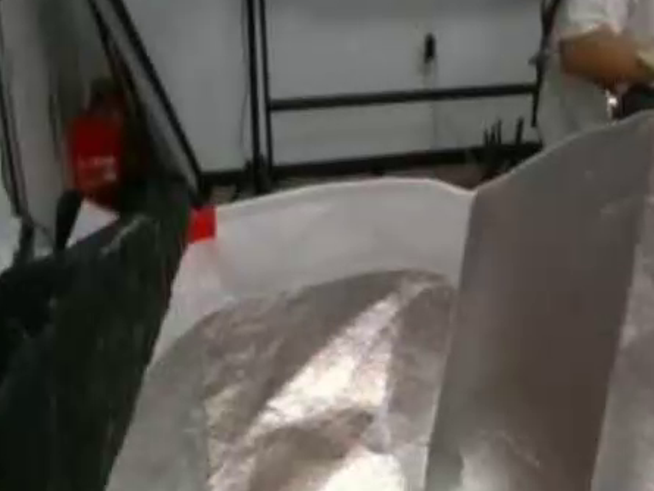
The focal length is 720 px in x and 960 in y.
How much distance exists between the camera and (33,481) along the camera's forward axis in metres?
0.084

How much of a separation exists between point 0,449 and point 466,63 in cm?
293.6

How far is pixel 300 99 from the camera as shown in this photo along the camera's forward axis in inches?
109.41

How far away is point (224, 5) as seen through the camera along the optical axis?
2.748 metres

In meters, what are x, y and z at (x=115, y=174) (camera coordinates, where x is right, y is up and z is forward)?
(-0.700, 0.183, 2.538)

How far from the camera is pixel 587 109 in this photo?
1752 millimetres

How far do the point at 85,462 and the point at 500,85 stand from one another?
114.84 inches

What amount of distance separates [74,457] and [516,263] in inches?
8.00

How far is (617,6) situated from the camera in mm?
1638

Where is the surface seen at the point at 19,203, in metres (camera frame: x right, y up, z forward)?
(-0.703, 0.075, 1.778)

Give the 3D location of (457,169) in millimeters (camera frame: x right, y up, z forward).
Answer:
(549, 236, 2937)

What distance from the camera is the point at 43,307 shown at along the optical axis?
91 mm

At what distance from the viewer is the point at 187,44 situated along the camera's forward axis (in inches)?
109.44

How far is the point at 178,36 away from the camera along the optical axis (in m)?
2.764

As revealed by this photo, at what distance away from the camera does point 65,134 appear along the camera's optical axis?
2411 millimetres
